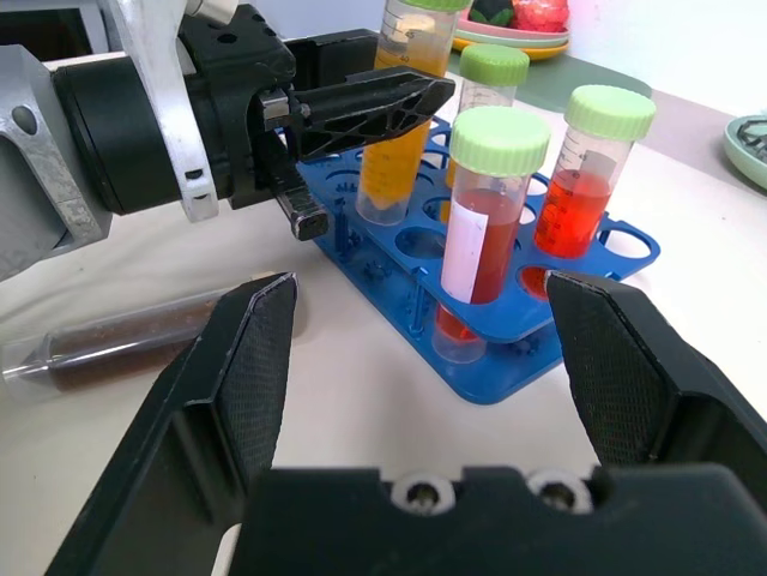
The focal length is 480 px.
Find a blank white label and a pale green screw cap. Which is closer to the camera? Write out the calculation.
Blank white label: pixel (467, 227), depth ~ 17.2 cm
Pale green screw cap: pixel (496, 141), depth ~ 15.1 cm
Comparison: 15.1 < 17.2
Closer: pale green screw cap
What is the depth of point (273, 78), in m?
0.153
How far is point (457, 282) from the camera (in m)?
0.190
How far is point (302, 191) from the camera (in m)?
0.160
